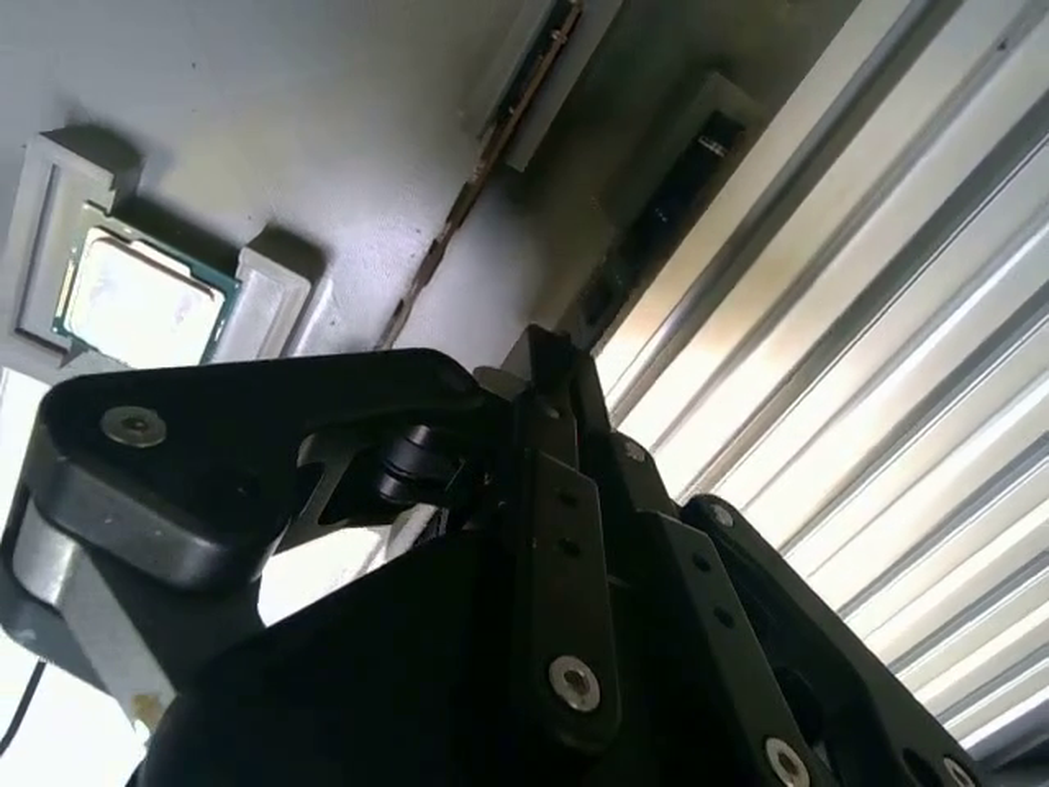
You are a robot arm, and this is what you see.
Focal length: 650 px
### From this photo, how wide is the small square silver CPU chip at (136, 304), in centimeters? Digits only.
3.5

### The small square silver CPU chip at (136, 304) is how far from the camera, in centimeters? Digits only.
15.3

